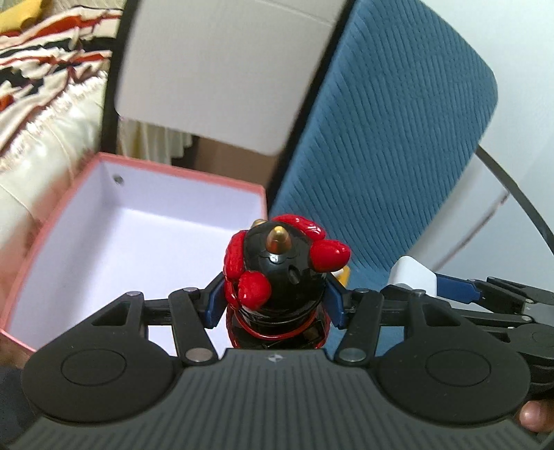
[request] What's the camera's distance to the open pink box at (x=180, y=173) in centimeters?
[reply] 42.3 cm
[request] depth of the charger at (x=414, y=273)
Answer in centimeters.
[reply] 18.8 cm
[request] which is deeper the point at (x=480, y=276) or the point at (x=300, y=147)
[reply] the point at (x=480, y=276)
